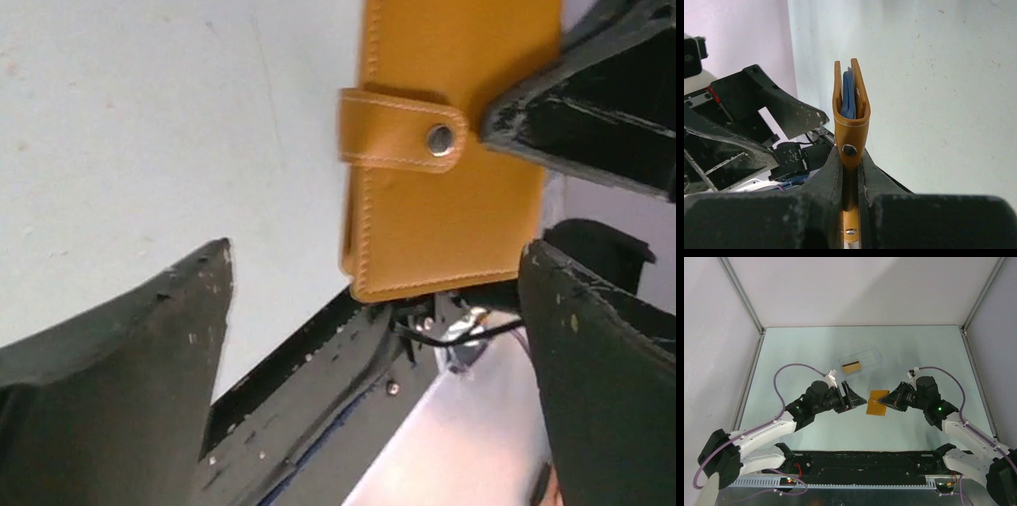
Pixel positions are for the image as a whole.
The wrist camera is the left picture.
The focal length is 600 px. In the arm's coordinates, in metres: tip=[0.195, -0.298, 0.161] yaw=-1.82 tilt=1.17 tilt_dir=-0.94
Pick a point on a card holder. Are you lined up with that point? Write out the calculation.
Card holder: pixel (443, 40)
Going straight down, the gripper lands at: (47, 213)
Gap right in the image ≈ 0.045 m
Gap up in the image ≈ 0.059 m
Image right, in the arm's axes = (cos(yaw), sin(yaw)) = (cos(-1.82), sin(-1.82)) = (-0.247, -0.969)
Image up, in the arm's axes = (-sin(yaw), cos(yaw)) = (0.969, -0.247)
Move = gap right × image right + gap up × image up = 0.045 × (-0.247, -0.969) + 0.059 × (0.969, -0.247) = (0.046, -0.058) m
New position = tip + move = (0.195, -0.298) + (0.046, -0.058) = (0.241, -0.356) m
Length of the move = √(0.046² + (-0.058)²) = 0.074 m
Lined up (within 0.02 m)? 0.074 ≥ 0.02, so no
